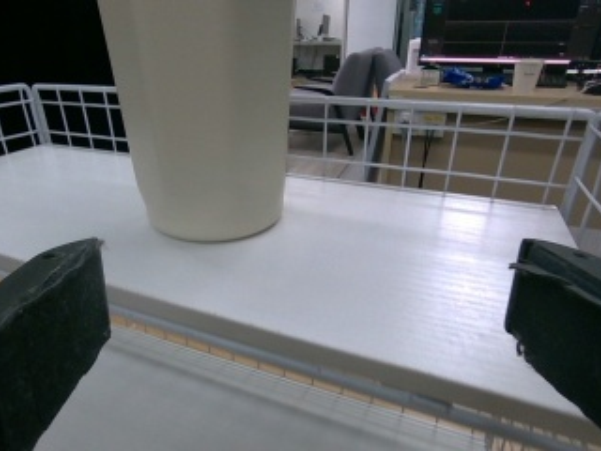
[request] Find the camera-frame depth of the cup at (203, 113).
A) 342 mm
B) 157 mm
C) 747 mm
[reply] B
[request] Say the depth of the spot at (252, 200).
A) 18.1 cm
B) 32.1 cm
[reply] A
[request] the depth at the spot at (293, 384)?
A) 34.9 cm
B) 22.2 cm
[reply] A
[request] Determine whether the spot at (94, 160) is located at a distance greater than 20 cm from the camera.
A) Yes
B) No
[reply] A
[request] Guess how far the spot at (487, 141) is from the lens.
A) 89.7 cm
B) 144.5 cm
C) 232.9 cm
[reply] B
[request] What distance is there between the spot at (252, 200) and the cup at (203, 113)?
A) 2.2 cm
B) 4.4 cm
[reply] B
